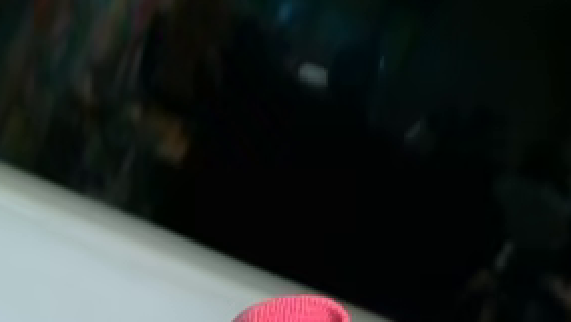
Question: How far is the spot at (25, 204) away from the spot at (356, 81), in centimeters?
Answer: ~39.3cm

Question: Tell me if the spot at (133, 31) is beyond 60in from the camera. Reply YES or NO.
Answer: NO

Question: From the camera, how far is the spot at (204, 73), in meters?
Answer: ~0.759m

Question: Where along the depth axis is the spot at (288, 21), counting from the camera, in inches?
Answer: ~30.1in

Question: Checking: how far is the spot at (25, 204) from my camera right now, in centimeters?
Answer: ~65.9cm

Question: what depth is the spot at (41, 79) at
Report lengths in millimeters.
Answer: ~742mm

